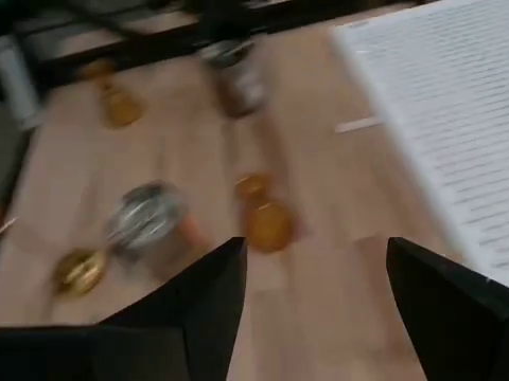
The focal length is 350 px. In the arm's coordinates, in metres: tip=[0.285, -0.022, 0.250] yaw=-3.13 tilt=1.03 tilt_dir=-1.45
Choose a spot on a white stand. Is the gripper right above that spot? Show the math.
White stand: pixel (486, 138)
Where the gripper would land: below the image
Error right in the image ≈ 0.124 m
Error up in the image ≈ 0.146 m
Image right, in the arm's axes = (cos(yaw), sin(yaw)) = (cos(-3.13), sin(-3.13)) = (-1.000, -0.012)
Image up, in the arm's axes = (-sin(yaw), cos(yaw)) = (0.012, -1.000)
Move = error right × image right + error up × image up = 0.124 × (-1.000, -0.012) + 0.146 × (0.012, -1.000) = (-0.122, -0.147) m
New position = tip + move = (0.285, -0.022) + (-0.122, -0.147) = (0.163, -0.169) m
Distance to move = √((-0.122)² + (-0.147)²) = 0.191 m
Lined up (within 0.02 m)? 0.191 ≥ 0.02, so no
